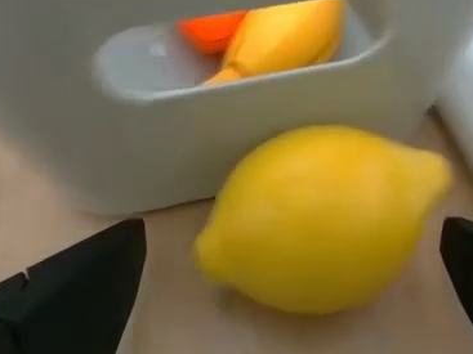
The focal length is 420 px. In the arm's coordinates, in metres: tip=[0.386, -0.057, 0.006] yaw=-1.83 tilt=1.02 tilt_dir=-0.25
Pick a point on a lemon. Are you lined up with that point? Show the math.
Lemon: pixel (329, 196)
Going straight down, the gripper lands at: (298, 240)
Error right in the picture ≈ 0.004 m
Error up in the picture ≈ -0.005 m, ignoring height (the point only appears above the landing spot because of the viewpoint)
Picture right, in the arm's axes = (cos(yaw), sin(yaw)) = (cos(-1.83), sin(-1.83)) = (-0.256, -0.967)
Picture up, in the arm's axes = (-sin(yaw), cos(yaw)) = (0.967, -0.256)
Move = error right × picture right + error up × picture up = 0.004 × (-0.256, -0.967) + (-0.005) × (0.967, -0.256) = (-0.006, -0.003) m
Target = tip + move = (0.386, -0.057) + (-0.006, -0.003) = (0.380, -0.060) m
Length of the move = √((-0.006)² + (-0.003)²) = 0.007 m
Lined up (within 0.02 m)? 0.007 < 0.02, so yes
